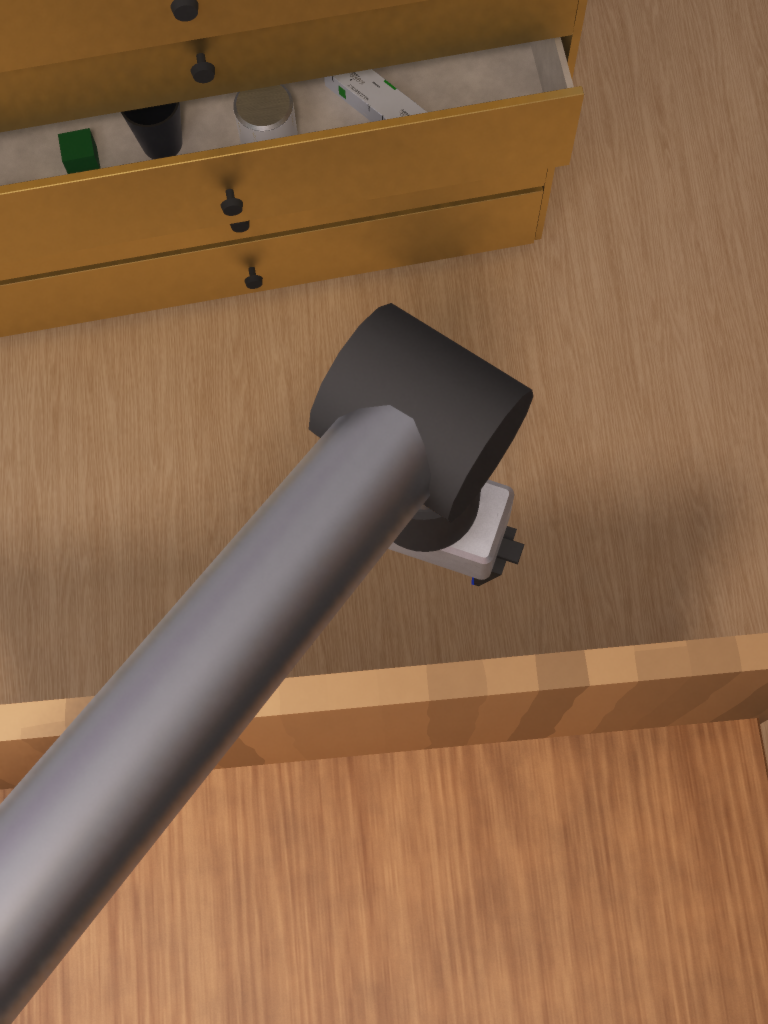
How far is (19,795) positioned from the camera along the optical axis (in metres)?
0.453

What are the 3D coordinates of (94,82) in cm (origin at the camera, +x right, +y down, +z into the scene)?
(-32.9, -48.8, 150.0)

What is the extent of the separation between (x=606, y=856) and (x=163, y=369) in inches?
51.48

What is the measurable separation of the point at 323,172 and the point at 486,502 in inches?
40.01

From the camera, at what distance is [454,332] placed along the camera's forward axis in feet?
6.678

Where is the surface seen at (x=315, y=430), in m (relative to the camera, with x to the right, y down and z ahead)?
(-0.029, -0.035, 0.567)

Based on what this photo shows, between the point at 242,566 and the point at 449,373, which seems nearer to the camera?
the point at 242,566

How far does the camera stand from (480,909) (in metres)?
0.893

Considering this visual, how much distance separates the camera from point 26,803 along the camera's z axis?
1.468 feet

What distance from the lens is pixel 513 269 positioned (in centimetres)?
206.6

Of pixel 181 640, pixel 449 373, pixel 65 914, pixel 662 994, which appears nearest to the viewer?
pixel 65 914

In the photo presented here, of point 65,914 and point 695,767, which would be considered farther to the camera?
point 695,767

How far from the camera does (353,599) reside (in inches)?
75.32

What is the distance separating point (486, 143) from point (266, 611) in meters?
1.258

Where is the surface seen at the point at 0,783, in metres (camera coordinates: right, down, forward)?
(-0.259, 0.183, 0.891)

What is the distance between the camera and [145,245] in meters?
1.856

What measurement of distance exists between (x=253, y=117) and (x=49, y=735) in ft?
3.562

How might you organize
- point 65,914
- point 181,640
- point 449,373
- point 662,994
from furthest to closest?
point 662,994 → point 449,373 → point 181,640 → point 65,914

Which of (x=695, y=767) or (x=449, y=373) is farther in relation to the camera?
(x=695, y=767)

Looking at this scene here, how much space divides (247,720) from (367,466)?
0.363ft

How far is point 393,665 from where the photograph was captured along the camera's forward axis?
1.883 metres

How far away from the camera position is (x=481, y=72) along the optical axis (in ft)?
5.783

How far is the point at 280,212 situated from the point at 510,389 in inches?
47.90
